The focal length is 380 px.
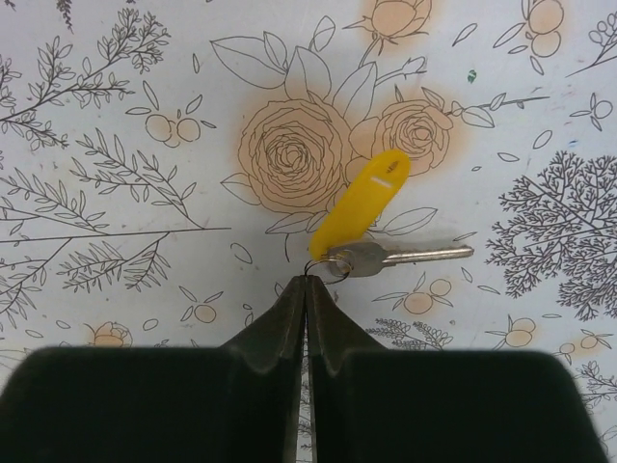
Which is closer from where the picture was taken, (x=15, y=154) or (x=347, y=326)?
(x=347, y=326)

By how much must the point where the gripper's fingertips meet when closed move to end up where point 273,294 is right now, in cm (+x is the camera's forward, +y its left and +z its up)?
(0.7, 1.3, -0.5)

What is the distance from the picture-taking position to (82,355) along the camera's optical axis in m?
0.034

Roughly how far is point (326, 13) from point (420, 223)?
3.07 inches

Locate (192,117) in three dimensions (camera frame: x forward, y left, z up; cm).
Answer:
(13.0, 4.0, 4.1)

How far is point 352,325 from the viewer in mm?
95

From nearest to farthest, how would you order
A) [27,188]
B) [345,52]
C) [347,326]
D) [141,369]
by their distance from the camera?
1. [141,369]
2. [347,326]
3. [345,52]
4. [27,188]

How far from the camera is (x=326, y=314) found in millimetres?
102

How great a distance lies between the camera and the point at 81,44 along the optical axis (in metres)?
0.122

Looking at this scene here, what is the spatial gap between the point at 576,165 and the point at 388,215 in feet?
0.220

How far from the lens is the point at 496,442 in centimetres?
2.9

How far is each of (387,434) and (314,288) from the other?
0.319ft

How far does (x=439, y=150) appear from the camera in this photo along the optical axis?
132mm

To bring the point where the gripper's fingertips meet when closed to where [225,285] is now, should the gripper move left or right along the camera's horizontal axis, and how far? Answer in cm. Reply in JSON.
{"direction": "left", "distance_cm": 3.3}

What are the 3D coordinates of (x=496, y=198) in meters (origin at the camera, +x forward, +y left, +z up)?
(0.137, -0.069, 0.014)

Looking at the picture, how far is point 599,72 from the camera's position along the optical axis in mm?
120

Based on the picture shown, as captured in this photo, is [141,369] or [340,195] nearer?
[141,369]

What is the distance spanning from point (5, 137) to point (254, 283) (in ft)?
0.342

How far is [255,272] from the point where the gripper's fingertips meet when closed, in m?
0.021

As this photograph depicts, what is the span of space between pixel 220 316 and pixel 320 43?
0.367 feet

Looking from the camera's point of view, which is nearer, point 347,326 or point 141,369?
point 141,369

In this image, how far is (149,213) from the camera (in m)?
0.144

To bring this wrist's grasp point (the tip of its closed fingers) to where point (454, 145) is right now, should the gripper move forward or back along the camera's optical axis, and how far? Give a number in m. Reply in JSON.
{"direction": "back", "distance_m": 0.019}

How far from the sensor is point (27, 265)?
15.5 cm

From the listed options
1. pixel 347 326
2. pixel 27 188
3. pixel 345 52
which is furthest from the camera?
pixel 27 188

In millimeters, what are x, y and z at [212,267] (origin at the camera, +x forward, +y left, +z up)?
(152, 39, -13)
